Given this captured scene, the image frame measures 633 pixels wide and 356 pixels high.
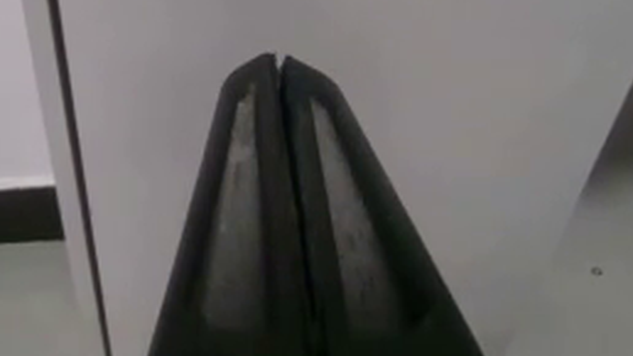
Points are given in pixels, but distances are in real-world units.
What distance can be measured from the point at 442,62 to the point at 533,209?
107 millimetres

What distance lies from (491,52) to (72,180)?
16.0cm

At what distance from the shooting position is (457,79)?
0.987 feet

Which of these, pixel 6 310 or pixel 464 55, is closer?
pixel 464 55

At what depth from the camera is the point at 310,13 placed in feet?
0.863

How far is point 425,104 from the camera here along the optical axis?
12.05 inches

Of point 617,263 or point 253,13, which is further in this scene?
point 617,263

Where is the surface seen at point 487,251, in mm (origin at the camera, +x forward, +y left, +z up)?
(386, -77, -33)

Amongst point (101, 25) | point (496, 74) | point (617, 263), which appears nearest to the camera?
point (101, 25)

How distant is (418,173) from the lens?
33.4cm

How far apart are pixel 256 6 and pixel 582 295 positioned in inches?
14.92

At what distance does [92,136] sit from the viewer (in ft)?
0.910

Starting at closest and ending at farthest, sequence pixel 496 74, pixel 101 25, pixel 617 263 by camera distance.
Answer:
pixel 101 25
pixel 496 74
pixel 617 263

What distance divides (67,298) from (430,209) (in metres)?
0.387

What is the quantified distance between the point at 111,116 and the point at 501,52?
0.464ft

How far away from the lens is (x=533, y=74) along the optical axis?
0.308 meters

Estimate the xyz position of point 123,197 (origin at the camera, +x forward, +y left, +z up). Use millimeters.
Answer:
(304, 75, -7)

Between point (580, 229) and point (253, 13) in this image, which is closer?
point (253, 13)

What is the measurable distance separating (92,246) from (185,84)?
3.59 inches

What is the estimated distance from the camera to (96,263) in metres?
0.331

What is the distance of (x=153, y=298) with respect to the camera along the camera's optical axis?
35.3 cm

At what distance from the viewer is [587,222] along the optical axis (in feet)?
1.951

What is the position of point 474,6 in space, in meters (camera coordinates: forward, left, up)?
(0.277, -0.053, 0.059)
